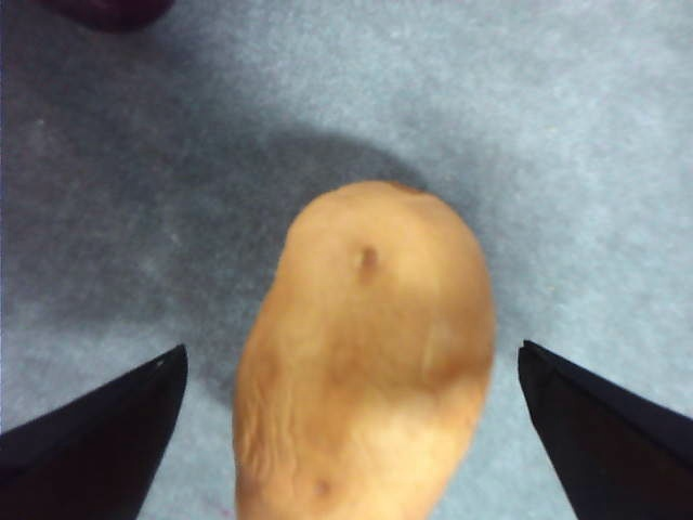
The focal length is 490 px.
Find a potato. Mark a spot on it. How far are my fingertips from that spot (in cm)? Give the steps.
Where the fingertips would meet: pixel (354, 360), depth ≈ 13.3 cm
Potato: pixel (368, 347), depth ≈ 9.8 cm
Ahead = object depth − fingertip depth = 9.8 − 13.3 = -3.5 cm
Right of the fingertips ≈ 0.3 cm
Down from the fingertips ≈ -1.0 cm
Total distance = √(ahead² + right² + down²) = √((-3.5)² + 0.3² + (-1.0)²) = 3.7 cm
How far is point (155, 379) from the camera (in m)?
0.111
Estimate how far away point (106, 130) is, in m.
0.138
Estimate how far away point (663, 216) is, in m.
0.145
